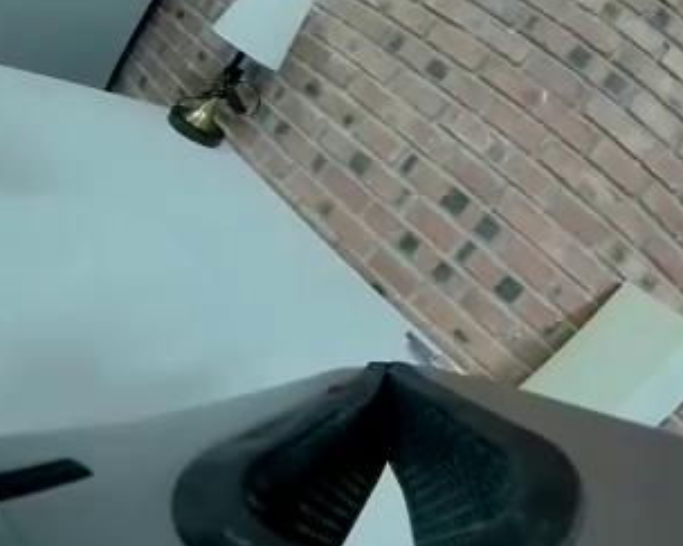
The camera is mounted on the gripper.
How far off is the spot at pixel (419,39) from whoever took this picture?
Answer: From the viewpoint of this photo, the spot at pixel (419,39) is 53.4 cm away.
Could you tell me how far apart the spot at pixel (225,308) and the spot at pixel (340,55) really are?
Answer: Taking depth into account, the spot at pixel (225,308) and the spot at pixel (340,55) are 54.2 cm apart.
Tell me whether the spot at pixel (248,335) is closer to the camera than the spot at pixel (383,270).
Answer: Yep
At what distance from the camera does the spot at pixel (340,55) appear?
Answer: The spot at pixel (340,55) appears at a camera distance of 60.5 cm.
